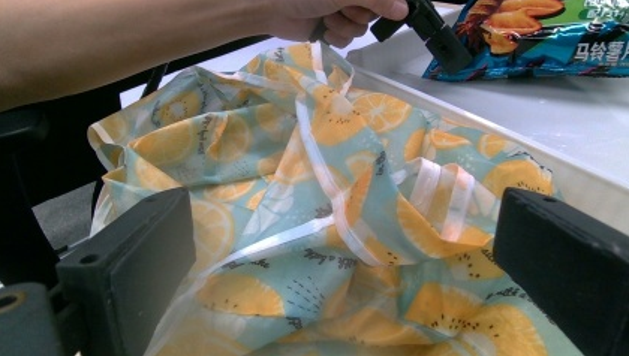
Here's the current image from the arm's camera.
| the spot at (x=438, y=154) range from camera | 17.4cm |
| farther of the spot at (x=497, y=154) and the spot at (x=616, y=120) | the spot at (x=616, y=120) |
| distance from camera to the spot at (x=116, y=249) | 6.3cm |
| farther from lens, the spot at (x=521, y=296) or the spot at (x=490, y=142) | the spot at (x=490, y=142) |
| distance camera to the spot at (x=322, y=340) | 14.6cm |
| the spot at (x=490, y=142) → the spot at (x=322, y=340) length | 13.9cm |
